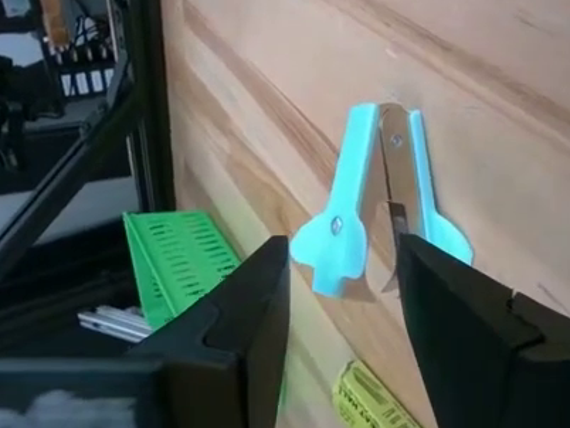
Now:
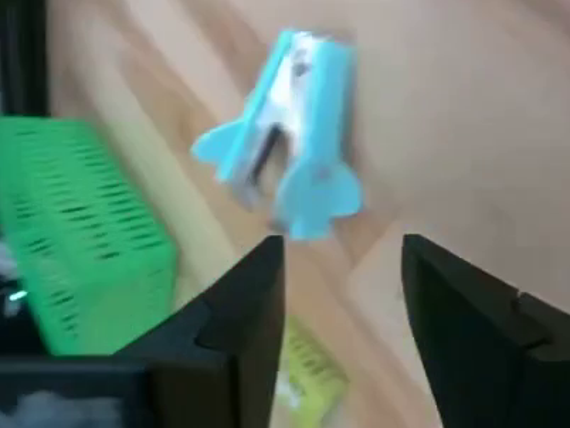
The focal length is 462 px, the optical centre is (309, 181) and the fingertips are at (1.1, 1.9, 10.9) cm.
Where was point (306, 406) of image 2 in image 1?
out of view
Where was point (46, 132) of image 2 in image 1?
[172, 224]
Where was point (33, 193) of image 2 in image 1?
[164, 276]
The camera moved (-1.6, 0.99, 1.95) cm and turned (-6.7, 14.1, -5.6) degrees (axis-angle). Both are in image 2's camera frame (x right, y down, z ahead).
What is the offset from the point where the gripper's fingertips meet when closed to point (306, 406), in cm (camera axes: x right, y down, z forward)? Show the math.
Same point in image 1: out of view, so can't triangulate
Estimated depth: about 16.4 cm
Right of the camera = (x - centre x) * depth / focal length = (306 - 309) * 16.4 / 462 = -0.1 cm
Down from the camera = (y - centre y) * depth / focal length = (406 - 181) * 16.4 / 462 = 8.0 cm
From the fingertips = (right, down, depth) - fingertips = (-0.1, 8.0, 16.4) - (1.1, 1.9, 10.9) = (-1.2, 6.1, 5.5) cm
Between the fingers? no
